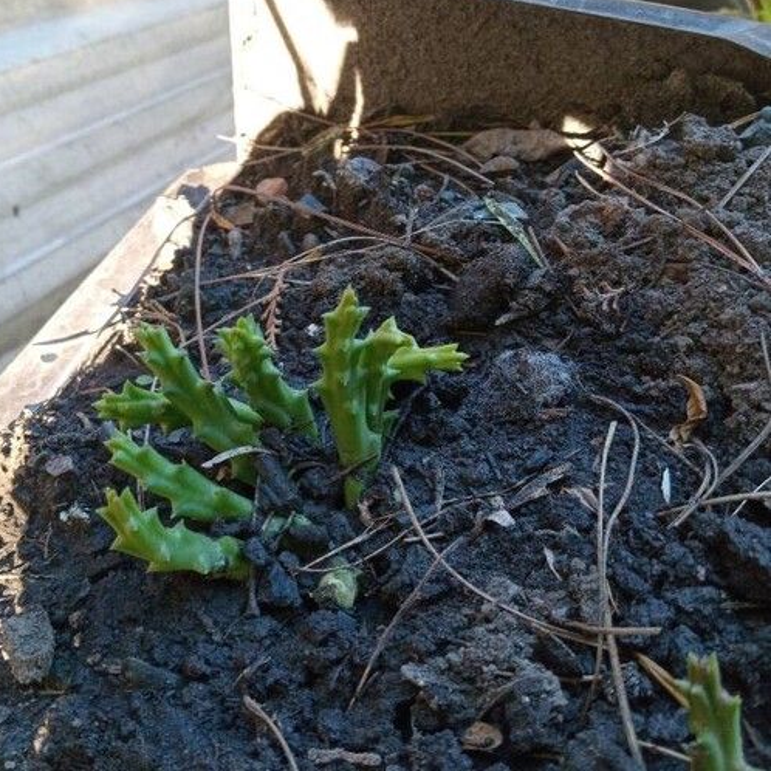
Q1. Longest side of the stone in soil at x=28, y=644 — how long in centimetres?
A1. 2.6 centimeters.

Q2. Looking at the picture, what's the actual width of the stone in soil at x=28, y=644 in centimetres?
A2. 1.7 centimeters.

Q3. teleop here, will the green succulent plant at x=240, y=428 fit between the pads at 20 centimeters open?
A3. Yep.

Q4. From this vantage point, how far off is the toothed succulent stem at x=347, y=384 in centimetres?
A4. 51.4 centimeters.

